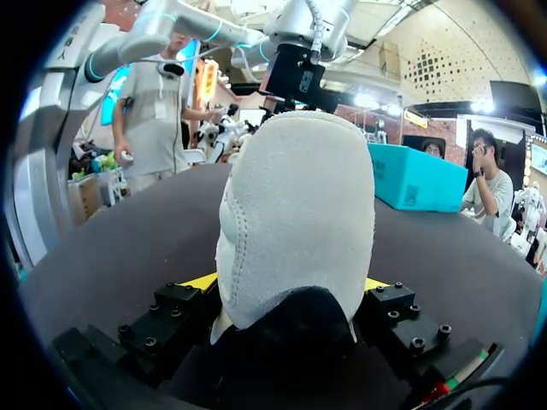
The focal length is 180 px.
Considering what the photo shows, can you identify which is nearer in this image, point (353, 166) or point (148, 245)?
point (353, 166)

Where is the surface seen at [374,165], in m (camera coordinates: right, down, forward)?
(0.243, -0.122, 0.437)

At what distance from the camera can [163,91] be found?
0.624 m

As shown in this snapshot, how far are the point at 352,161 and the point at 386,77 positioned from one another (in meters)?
6.849

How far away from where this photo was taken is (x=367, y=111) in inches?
193.76

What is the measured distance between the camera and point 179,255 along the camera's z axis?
16.5 centimetres

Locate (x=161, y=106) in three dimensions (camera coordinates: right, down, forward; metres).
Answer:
(-0.638, -0.537, 0.651)

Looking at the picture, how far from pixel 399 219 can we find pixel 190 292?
1.145ft

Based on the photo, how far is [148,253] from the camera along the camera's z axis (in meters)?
0.157

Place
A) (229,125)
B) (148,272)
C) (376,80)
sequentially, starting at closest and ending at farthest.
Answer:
(148,272) < (229,125) < (376,80)

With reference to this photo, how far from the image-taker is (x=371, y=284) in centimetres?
9.0

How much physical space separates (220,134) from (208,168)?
2.591 metres

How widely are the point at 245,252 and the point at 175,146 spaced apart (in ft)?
3.390

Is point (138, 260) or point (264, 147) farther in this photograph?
point (138, 260)

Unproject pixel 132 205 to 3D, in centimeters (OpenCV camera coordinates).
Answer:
(-32.3, -1.0, 28.0)

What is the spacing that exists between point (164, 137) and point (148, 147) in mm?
109

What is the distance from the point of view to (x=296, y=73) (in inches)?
7.48

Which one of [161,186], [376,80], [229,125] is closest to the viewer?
[161,186]

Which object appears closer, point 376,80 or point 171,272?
point 171,272

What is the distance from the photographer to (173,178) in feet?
1.648

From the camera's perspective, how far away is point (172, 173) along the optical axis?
0.828 metres

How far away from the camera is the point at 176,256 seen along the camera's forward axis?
16.3cm

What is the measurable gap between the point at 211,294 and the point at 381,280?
15.2 cm
